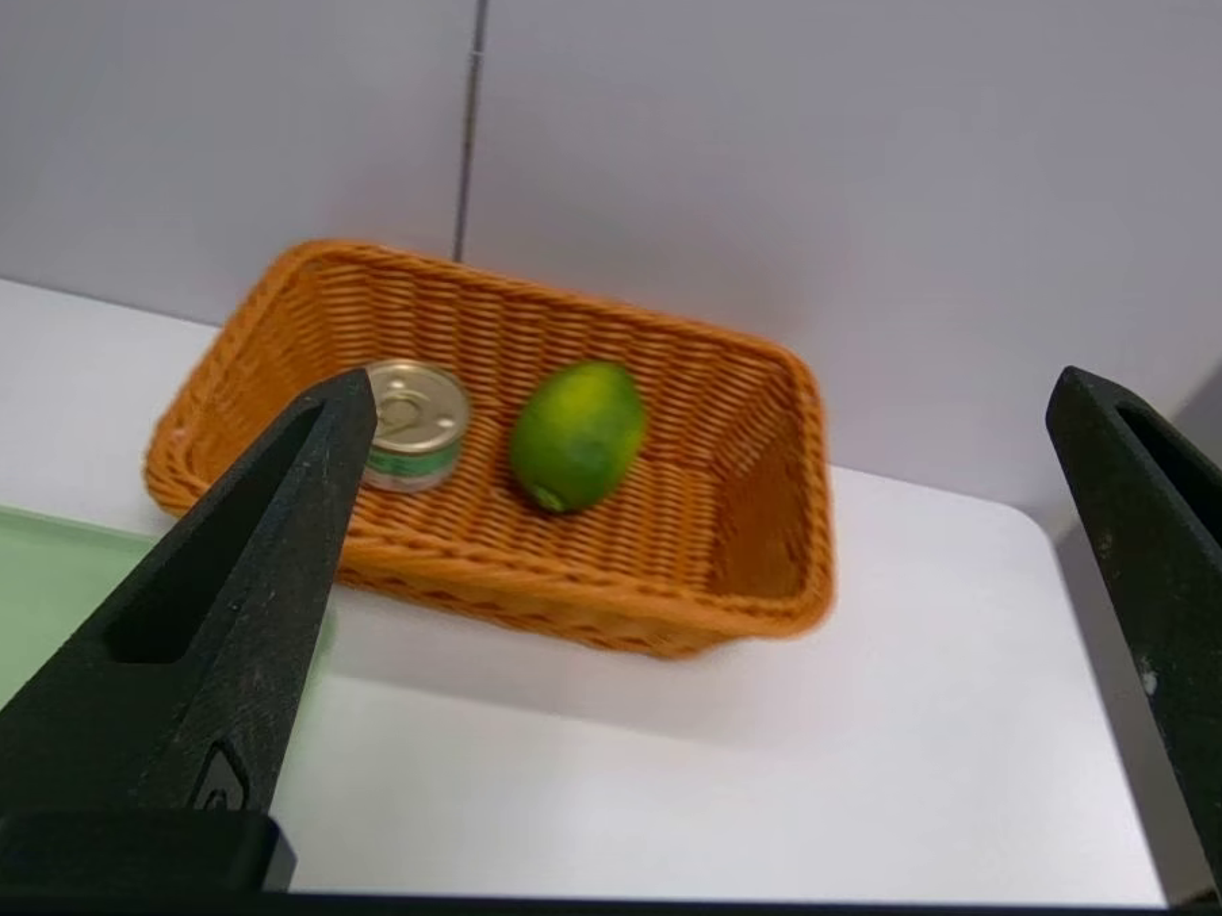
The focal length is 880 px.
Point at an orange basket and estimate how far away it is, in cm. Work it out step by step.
Pixel: (688, 566)
Opposite edges: (468, 614), (547, 288)
Size in the image = sqrt((547 - 468)^2 + (614 - 288)^2) = 335 px
Real size ≈ 17.8 cm
Depth = focal length * real size / size in the image = 880 * 17.8 / 335 = 46.8 cm
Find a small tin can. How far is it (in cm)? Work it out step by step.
Pixel: (417, 397)
Opposite edges: (414, 491), (419, 362)
Size in the image = sqrt((419 - 414)^2 + (491 - 362)^2) = 129 px
Real size ≈ 7.0 cm
Depth = focal length * real size / size in the image = 880 * 7.0 / 129 = 47.8 cm
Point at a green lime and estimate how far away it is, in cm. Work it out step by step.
Pixel: (579, 424)
Opposite edges: (541, 506), (614, 362)
Size in the image = sqrt((614 - 541)^2 + (506 - 362)^2) = 161 px
Real size ≈ 8.3 cm
Depth = focal length * real size / size in the image = 880 * 8.3 / 161 = 45.4 cm
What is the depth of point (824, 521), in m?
0.41
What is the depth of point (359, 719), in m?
0.39
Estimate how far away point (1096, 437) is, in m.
0.10
